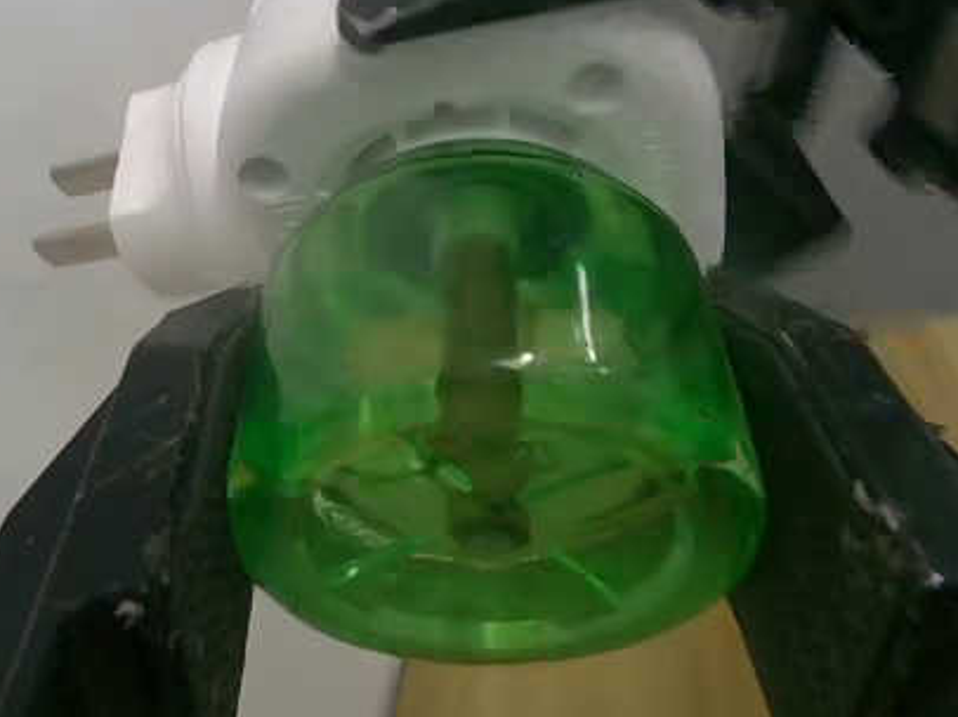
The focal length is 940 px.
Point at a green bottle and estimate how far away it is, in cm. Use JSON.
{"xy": [494, 463], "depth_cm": 7.1}
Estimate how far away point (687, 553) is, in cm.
7.3
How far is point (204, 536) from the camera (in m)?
0.066
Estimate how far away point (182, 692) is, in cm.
6.2
